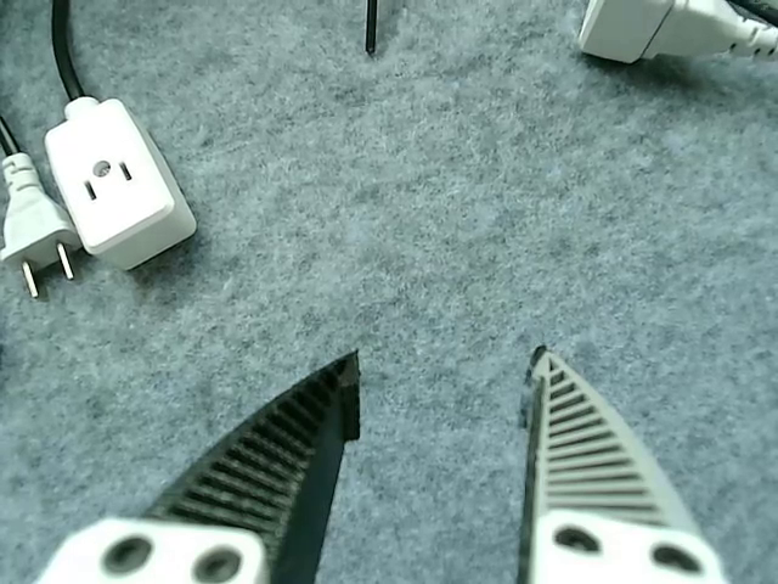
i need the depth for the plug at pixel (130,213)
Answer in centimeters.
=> 16.3
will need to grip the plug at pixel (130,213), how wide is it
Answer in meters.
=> 0.031
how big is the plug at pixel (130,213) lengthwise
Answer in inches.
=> 2.3
